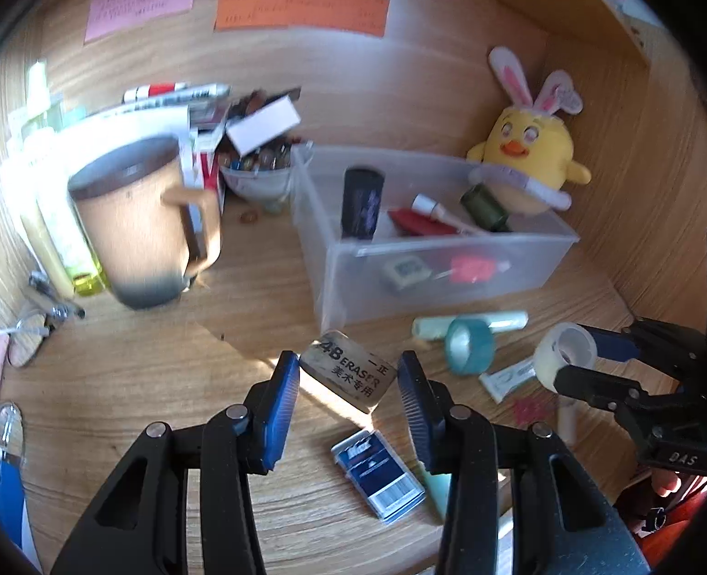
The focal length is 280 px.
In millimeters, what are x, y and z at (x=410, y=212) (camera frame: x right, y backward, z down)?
(67, -317, -88)

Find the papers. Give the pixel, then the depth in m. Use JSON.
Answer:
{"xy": [134, 124], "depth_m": 0.139}

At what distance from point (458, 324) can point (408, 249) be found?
0.064 metres

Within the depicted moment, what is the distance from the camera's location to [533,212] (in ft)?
0.882

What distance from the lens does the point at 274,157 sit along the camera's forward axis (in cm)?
26.0

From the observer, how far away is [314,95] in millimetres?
296

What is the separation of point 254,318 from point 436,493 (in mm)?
167

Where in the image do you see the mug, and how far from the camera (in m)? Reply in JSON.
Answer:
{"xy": [138, 230], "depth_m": 0.137}

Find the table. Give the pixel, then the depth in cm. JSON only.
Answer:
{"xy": [120, 372], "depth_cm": 14.2}

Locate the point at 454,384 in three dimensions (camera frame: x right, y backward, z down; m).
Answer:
(0.070, -0.178, 0.067)

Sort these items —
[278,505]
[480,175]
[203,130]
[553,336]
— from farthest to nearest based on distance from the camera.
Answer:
1. [480,175]
2. [203,130]
3. [553,336]
4. [278,505]

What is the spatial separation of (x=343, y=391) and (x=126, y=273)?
0.551 ft

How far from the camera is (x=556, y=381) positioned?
117 mm

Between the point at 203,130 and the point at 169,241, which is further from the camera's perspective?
the point at 203,130

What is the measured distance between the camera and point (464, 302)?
234mm

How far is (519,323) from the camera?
21.1 cm

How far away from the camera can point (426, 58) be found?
291 mm

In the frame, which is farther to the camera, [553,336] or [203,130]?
[203,130]

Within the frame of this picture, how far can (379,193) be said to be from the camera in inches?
6.98

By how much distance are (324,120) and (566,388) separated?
38.1 centimetres
